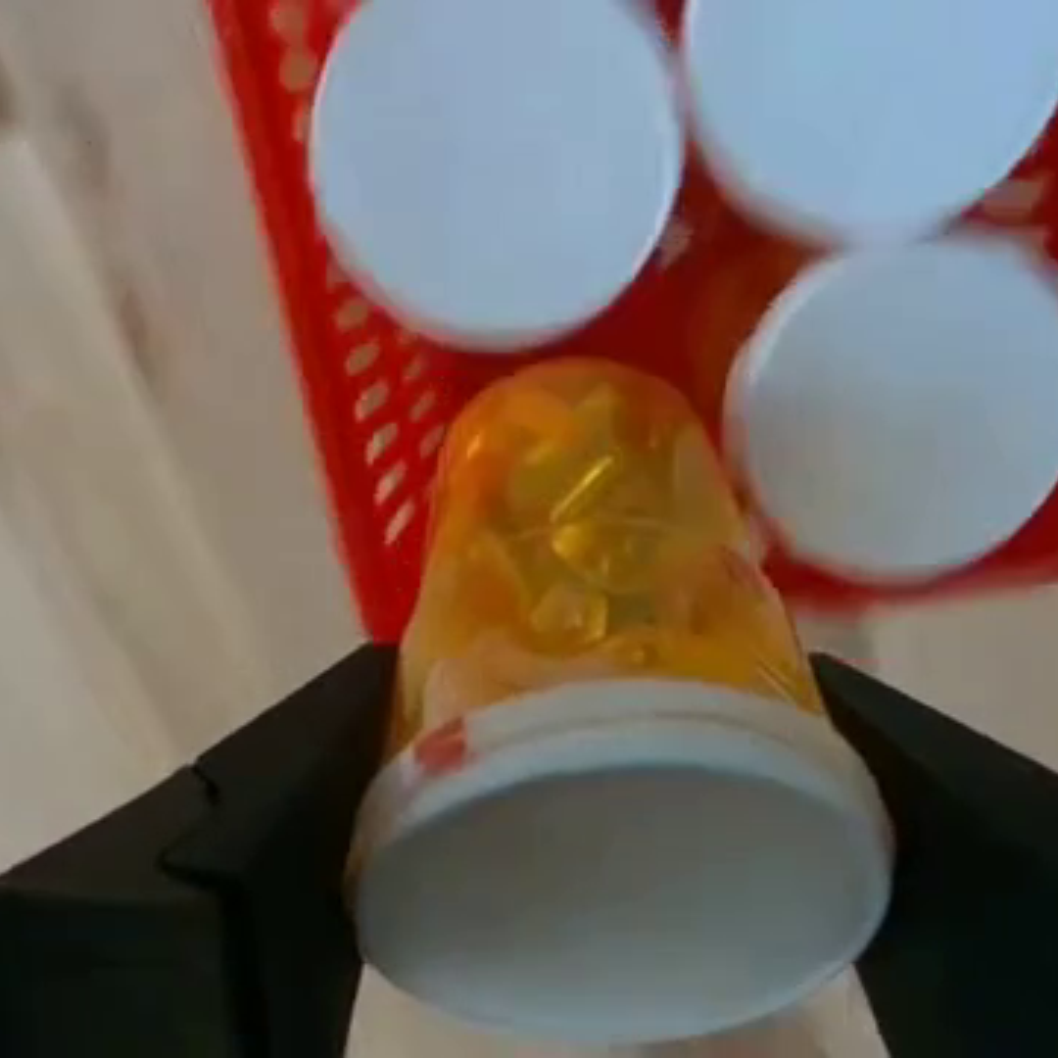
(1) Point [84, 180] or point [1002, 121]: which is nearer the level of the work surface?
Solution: point [84, 180]
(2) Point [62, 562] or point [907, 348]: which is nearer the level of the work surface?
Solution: point [62, 562]
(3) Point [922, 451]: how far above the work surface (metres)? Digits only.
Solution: 0.071
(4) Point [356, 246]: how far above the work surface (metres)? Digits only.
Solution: 0.069
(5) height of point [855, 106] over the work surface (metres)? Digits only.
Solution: 0.070
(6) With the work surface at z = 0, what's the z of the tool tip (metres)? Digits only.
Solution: 0.093
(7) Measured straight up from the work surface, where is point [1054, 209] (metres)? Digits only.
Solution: 0.053
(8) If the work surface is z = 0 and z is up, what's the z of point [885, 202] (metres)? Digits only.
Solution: 0.070
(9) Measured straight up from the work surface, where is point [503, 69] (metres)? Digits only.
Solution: 0.069
